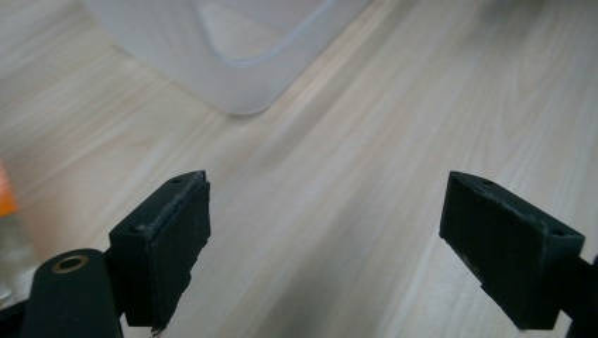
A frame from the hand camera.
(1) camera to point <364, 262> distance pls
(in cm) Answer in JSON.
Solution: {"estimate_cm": 15.2}
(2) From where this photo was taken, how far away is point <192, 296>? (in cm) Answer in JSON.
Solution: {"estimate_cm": 13.9}
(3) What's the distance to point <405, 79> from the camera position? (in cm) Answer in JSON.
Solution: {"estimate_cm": 21.2}
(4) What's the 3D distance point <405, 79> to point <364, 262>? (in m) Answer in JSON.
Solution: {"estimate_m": 0.131}
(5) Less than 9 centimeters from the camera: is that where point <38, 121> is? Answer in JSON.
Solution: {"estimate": false}
